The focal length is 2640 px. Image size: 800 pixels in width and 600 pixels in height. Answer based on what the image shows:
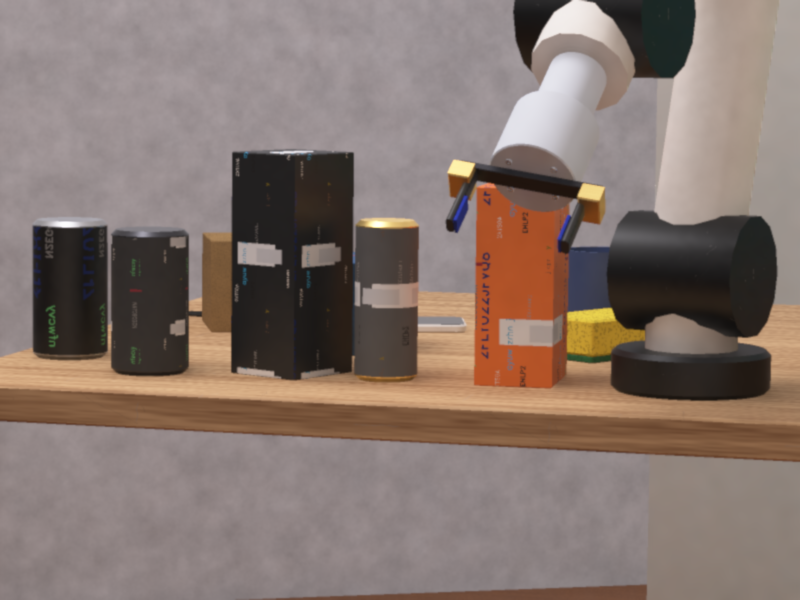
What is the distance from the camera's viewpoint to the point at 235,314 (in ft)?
7.35

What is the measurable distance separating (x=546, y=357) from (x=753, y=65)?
0.29 metres

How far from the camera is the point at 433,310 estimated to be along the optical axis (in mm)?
2763

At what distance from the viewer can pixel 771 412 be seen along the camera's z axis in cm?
205.2

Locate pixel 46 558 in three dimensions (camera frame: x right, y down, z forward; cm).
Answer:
(-66.7, 48.8, 498.6)

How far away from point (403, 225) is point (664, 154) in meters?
0.22

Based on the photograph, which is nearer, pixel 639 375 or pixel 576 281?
pixel 639 375

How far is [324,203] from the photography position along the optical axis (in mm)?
2218

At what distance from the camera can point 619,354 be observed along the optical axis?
2.15 metres

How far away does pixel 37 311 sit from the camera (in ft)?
7.63

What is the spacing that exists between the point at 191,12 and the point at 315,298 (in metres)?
2.79

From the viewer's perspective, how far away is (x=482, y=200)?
2170 millimetres

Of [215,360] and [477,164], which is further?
[215,360]

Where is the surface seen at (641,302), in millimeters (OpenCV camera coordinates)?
(195, 2, 2138)

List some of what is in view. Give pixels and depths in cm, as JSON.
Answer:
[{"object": "can", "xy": [149, 301], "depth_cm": 221.0}]

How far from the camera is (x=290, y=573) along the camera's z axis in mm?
5093

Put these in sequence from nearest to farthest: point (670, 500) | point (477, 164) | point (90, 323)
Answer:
point (477, 164) < point (90, 323) < point (670, 500)

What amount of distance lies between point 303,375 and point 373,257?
118 mm
